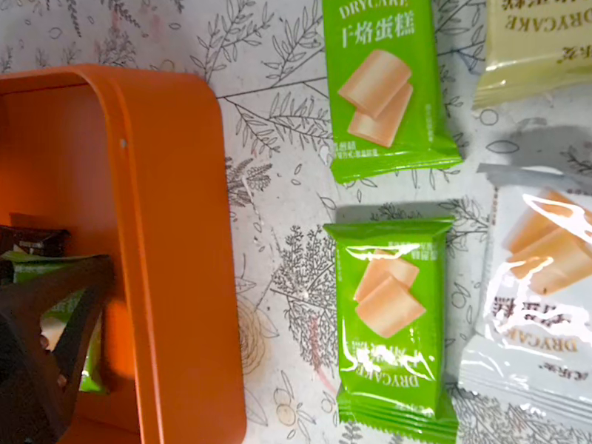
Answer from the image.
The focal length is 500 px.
Need the camera-distance difference: point x=5, y=145 minus point x=460, y=107. -> About 0.143 meters
What's the length of the vector from point x=414, y=288 to point x=450, y=23? -> About 0.092 meters
How far is point x=414, y=288 from me, looking through this camera? -> About 0.182 meters
From the viewpoint of this shot, is point x=446, y=379 under 0.1 meters away? -> No
I need to know which of point x=183, y=223 and point x=450, y=23 is farther from the camera. -> Point x=183, y=223
Give me the range from the camera to point x=293, y=335. -> About 0.235 meters
What distance is there between point x=5, y=145 and point x=446, y=379? -> About 0.281 meters
